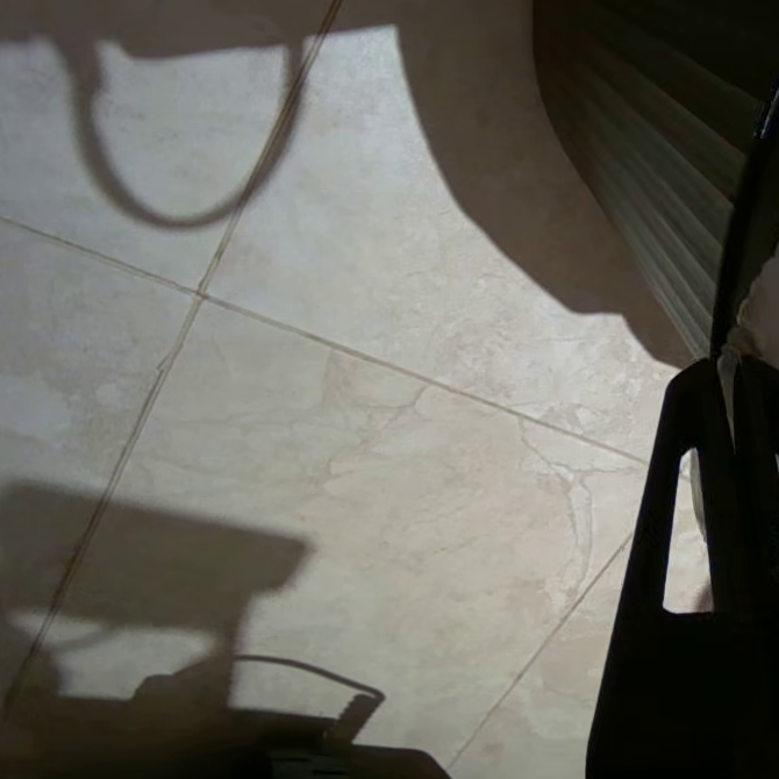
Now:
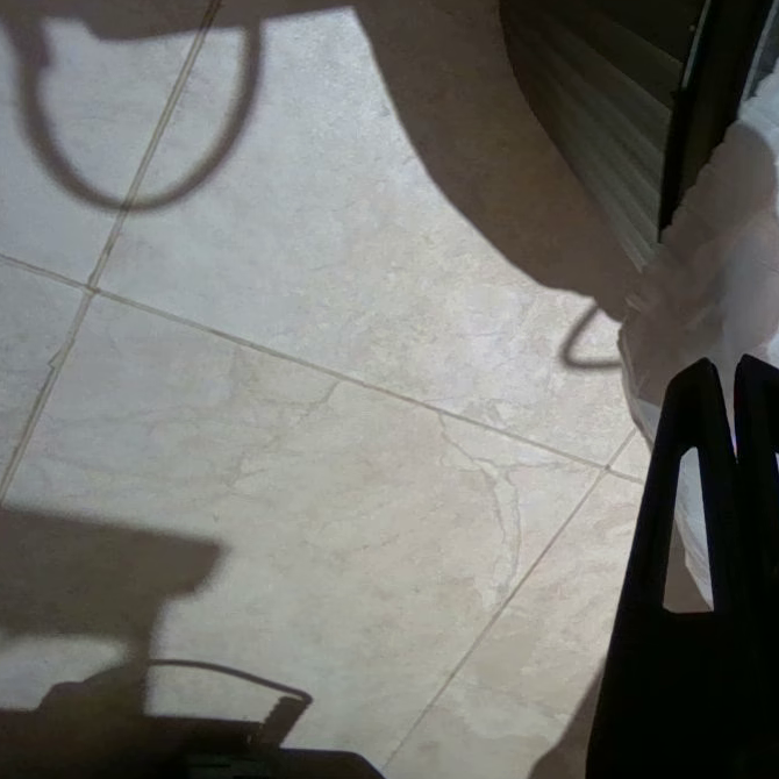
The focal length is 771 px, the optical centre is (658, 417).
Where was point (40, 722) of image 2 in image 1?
[132, 713]
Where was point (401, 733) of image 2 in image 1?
[467, 732]
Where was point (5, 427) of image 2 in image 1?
[115, 427]
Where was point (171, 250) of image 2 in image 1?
[276, 257]
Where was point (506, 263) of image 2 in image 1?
[591, 269]
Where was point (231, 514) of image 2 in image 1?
[318, 514]
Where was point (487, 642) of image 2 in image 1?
[554, 644]
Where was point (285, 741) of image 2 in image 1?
[357, 737]
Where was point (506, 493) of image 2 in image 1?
[580, 497]
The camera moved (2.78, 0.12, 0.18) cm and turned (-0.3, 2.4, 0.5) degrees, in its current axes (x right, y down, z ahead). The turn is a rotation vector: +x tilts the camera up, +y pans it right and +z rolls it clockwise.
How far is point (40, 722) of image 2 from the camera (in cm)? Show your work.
Match in image 1: (132, 713)
Lens distortion: small
Without the rotation = (132, 713) rotated by (0.3, -2.4, -0.5) degrees = (87, 722)
Parallax in x = 87 - 40 = 47 px
Pixels from centre = 87 - 658 = -571 px
Depth = (focal length * move right - pixels from centre * move ahead) / parallax = (771 * 2.78 - (-571) * 0.18) / 47 = (2143.38 - (-102.78)) / 47 = 2246.16 / 47 = 47.8 cm
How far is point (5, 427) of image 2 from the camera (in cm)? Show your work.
Match in image 1: (115, 427)
Lens distortion: small
Without the rotation = (115, 427) rotated by (0.3, -2.4, -0.5) degrees = (65, 428)
Parallax in x = 65 - 5 = 60 px
Pixels from centre = 65 - 658 = -593 px
Depth = (focal length * move right - pixels from centre * move ahead) / parallax = (771 * 2.78 - (-593) * 0.18) / 60 = (2143.38 - (-106.74)) / 60 = 2250.12 / 60 = 37.5 cm
